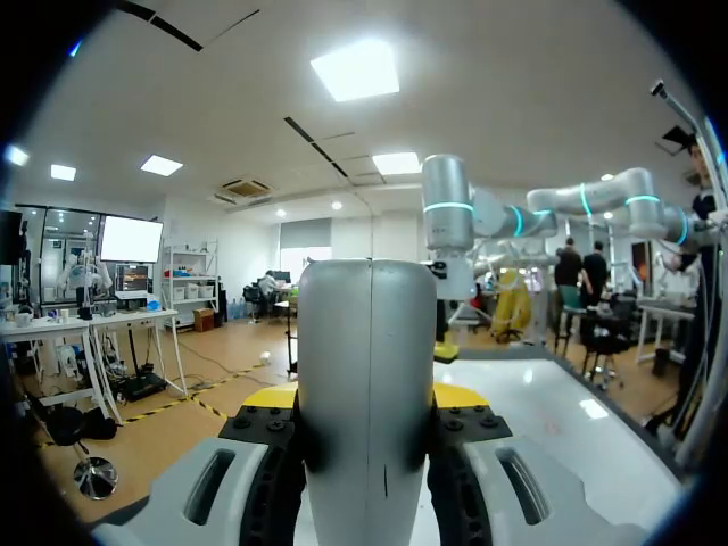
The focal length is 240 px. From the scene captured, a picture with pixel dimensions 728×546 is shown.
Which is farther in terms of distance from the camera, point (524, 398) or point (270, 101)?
point (270, 101)

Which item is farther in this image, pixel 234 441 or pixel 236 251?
pixel 236 251

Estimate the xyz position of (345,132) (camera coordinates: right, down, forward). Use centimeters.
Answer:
(-27.5, -167.9, 233.4)

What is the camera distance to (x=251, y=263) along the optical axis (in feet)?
16.849

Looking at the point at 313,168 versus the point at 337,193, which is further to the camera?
the point at 337,193

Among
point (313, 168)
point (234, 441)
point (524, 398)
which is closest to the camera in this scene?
point (234, 441)

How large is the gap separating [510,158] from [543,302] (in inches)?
79.91

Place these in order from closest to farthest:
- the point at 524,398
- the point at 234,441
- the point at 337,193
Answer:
the point at 234,441, the point at 524,398, the point at 337,193

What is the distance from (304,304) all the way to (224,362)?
2.985m

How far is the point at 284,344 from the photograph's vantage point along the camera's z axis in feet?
10.946

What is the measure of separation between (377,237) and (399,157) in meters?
2.346

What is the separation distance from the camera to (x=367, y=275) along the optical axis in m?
0.075

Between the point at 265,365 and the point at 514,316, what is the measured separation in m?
3.410

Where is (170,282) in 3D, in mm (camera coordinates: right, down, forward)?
(-3401, 19, 3069)

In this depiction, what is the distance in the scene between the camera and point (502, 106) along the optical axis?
1601 mm

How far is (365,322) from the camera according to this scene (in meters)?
0.072

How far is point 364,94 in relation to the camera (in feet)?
5.252

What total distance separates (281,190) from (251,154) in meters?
1.450

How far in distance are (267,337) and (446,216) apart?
12.534ft

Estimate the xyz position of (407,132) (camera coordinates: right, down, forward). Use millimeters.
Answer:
(431, -1688, 2332)

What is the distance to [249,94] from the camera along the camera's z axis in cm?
146.6

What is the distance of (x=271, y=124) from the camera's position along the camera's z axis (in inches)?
79.03

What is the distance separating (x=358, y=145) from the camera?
103.79 inches
